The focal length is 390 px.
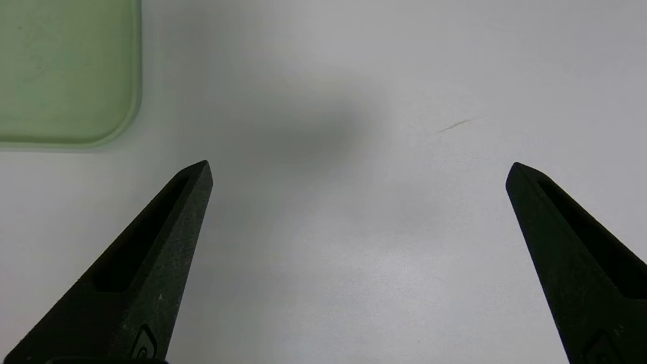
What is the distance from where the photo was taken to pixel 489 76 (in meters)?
0.250

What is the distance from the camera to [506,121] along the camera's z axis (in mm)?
252

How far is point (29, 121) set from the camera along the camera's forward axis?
0.240m

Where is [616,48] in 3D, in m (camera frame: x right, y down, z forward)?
(0.190, -0.087, 0.252)

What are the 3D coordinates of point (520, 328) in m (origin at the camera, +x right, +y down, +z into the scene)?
(0.135, 0.100, 0.261)

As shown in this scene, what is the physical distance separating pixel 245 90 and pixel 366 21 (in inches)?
3.45

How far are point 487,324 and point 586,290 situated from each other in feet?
0.673

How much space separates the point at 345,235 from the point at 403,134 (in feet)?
0.247

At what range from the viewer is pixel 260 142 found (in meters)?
0.248

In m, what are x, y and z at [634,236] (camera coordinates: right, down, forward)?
(0.211, 0.037, 0.260)

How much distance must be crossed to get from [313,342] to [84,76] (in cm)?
22.4

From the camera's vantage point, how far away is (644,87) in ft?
0.834

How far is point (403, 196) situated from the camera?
0.829 ft

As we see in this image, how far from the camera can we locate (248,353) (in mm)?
256

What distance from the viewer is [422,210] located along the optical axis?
0.254m

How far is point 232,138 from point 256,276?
0.090 meters

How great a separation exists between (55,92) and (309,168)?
0.537 feet

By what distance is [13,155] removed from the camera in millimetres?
242
